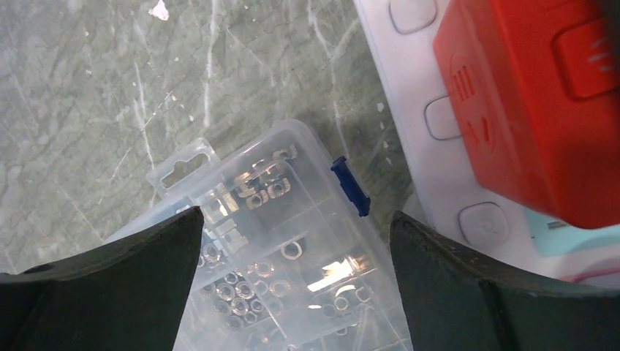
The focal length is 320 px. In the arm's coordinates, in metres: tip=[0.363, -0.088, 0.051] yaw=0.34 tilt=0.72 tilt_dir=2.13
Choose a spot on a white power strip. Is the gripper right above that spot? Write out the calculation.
White power strip: pixel (474, 216)
Where the gripper would land: (312, 194)
Gap right in the image ≈ 0.072 m
Gap up in the image ≈ 0.011 m, ignoring height (the point only appears below the landing spot because of the viewpoint)
Image right, in the arm's axes = (cos(yaw), sin(yaw)) = (cos(0.34), sin(0.34)) = (0.943, 0.333)
Image up, in the arm's axes = (-sin(yaw), cos(yaw)) = (-0.333, 0.943)
Move = gap right * image right + gap up * image up = 0.072 * (0.943, 0.333) + 0.011 * (-0.333, 0.943) = (0.064, 0.034) m
Target = tip + move = (0.363, -0.088) + (0.064, 0.034) = (0.427, -0.054) m
Length of the move = sqrt(0.064^2 + 0.034^2) = 0.072 m
Lined up (within 0.02 m)? 0.072 >= 0.02, so no
